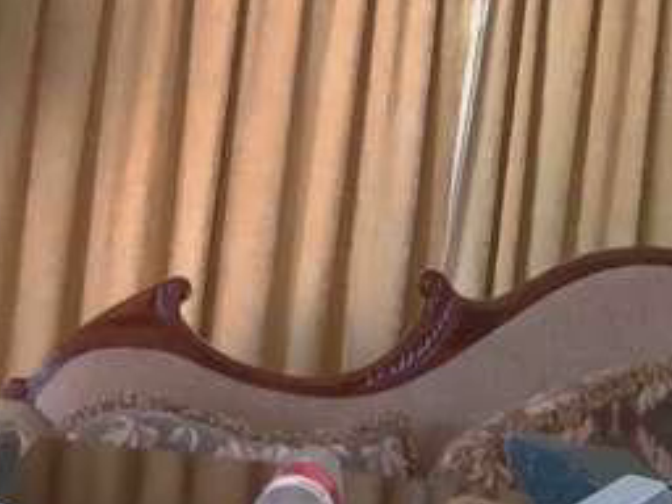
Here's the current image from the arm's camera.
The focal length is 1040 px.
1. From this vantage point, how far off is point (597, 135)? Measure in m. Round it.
2.96
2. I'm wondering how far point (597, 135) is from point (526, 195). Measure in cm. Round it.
26
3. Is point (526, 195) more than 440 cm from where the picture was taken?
no
